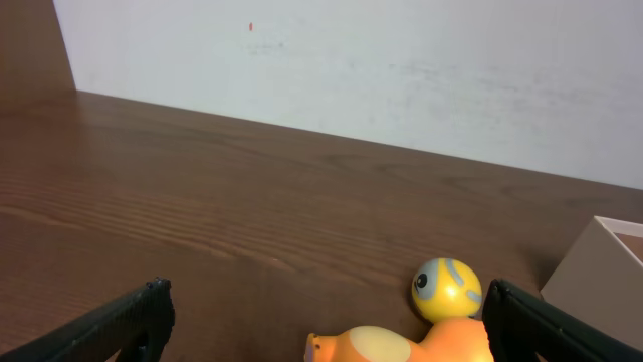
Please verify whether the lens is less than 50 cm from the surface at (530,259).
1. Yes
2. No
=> 1
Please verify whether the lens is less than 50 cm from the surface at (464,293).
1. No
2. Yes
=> 2
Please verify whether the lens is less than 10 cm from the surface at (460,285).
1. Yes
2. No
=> 2
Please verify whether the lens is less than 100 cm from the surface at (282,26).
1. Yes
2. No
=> 1
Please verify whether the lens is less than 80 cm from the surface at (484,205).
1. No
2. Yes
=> 2
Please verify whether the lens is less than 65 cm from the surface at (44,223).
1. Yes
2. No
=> 1
